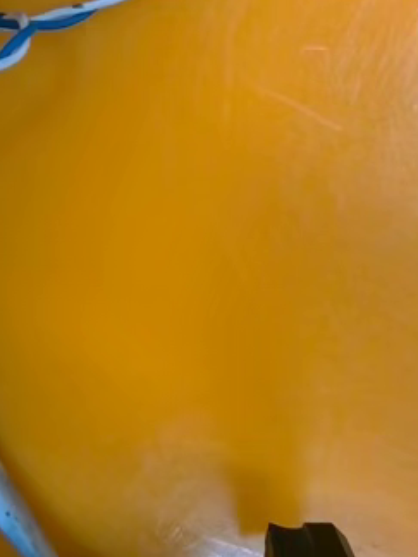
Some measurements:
Input: How far apart, point to point, are the point at (169, 291) and the point at (145, 31)? Use cm.
Output: 3.6
Input: At what distance from the camera does the point at (169, 291) appear? Use cm.
Output: 9.9
Input: Any idea how far the point at (212, 360) is from the point at (11, 353)? Use cm.
Output: 3.0
